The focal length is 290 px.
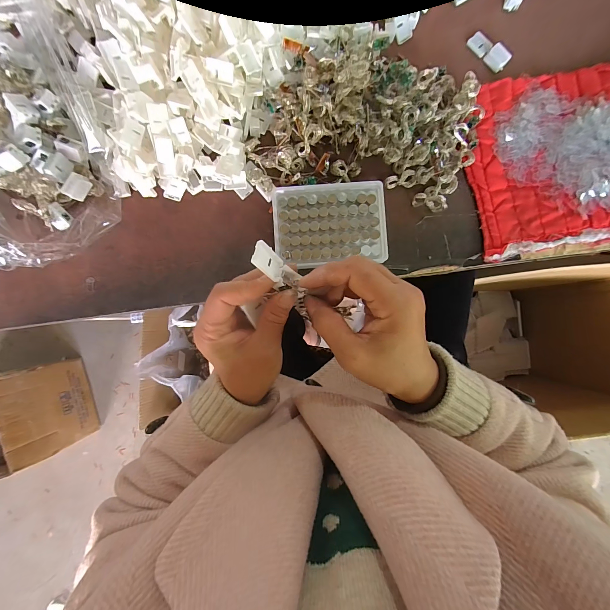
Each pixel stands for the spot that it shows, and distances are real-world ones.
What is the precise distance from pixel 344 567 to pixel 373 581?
18 mm

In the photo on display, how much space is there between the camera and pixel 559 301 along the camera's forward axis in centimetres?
83.5

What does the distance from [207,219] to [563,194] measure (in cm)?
44.1

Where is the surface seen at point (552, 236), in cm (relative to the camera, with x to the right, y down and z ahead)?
(30.3, -8.3, 35.3)

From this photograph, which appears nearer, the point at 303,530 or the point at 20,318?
the point at 303,530

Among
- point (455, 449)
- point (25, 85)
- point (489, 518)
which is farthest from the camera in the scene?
point (25, 85)

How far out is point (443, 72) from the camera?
0.354 metres

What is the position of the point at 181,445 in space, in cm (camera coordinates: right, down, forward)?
(-11.8, 13.4, 27.5)

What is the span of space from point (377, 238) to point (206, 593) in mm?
328

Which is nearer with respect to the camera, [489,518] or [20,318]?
[489,518]

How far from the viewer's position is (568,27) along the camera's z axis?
38.0 centimetres

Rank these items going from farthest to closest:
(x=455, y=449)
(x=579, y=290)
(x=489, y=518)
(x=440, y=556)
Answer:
1. (x=579, y=290)
2. (x=455, y=449)
3. (x=489, y=518)
4. (x=440, y=556)

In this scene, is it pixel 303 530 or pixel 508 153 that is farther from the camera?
pixel 508 153

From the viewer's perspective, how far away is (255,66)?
0.308 meters

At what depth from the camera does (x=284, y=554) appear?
0.166 metres

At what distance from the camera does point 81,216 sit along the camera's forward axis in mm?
341

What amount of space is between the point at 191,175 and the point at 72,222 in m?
0.149

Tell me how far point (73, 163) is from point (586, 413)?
124.9cm

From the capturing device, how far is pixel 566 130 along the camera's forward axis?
353 millimetres

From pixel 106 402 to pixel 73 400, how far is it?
0.353 ft

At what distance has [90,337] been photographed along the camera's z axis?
1.067 m

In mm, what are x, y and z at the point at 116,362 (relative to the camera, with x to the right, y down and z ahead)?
(-705, 214, 1080)

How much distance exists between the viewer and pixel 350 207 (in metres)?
0.338
